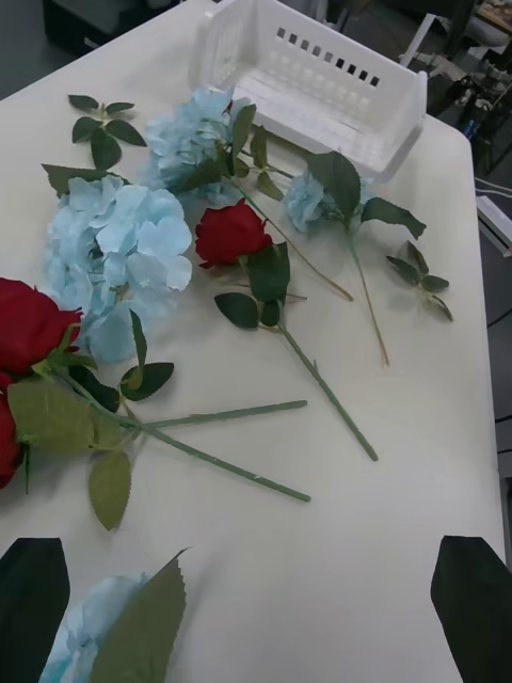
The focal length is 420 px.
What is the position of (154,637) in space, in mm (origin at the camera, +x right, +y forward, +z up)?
(-60, 248, -178)

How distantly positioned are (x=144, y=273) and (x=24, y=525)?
21.2cm

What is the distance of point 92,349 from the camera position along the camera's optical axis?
37.0 centimetres

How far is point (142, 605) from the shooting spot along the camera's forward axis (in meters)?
0.243

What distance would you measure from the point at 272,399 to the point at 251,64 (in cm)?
72.3

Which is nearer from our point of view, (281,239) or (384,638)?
(384,638)

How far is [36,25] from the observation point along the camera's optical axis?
2.082 meters

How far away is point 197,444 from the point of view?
36.6 centimetres

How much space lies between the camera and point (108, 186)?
372mm

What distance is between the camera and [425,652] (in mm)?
330

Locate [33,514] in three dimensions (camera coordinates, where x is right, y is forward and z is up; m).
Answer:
(-0.159, 0.299, -0.125)

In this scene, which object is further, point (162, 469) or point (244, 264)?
point (244, 264)

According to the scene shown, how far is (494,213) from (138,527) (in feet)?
8.533

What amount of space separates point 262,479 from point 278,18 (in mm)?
823

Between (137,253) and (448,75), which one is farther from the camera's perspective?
(448,75)

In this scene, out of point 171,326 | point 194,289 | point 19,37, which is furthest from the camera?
point 19,37

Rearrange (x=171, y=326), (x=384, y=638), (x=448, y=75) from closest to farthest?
(x=384, y=638)
(x=171, y=326)
(x=448, y=75)

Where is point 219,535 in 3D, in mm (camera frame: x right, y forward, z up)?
(-27, 331, -154)

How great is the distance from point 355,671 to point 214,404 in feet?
0.766

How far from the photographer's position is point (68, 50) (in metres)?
2.028

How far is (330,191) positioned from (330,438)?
290mm

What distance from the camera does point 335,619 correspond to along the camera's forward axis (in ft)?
1.060

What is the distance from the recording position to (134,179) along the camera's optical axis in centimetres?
52.9
